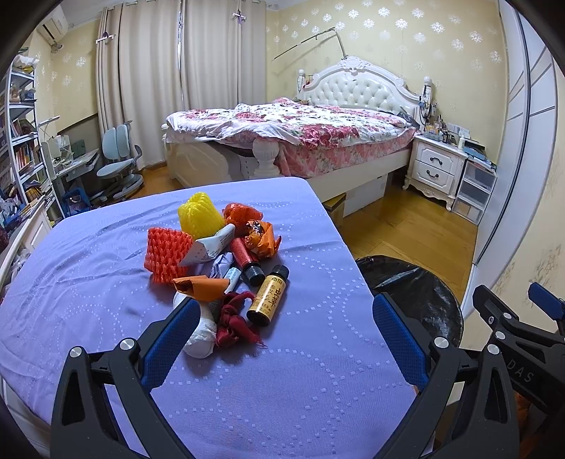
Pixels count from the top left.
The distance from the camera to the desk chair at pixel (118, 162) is 1.727 meters.
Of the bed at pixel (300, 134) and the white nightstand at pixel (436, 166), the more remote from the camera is the white nightstand.
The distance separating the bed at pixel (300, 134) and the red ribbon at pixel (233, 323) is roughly 0.774 meters.
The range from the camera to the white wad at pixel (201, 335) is 0.160 meters.
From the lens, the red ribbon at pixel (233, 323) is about 0.174 meters away.
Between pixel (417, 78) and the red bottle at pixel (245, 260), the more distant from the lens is pixel (417, 78).
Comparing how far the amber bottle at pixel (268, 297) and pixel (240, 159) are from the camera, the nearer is the amber bottle at pixel (268, 297).
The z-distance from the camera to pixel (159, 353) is 0.067 meters.
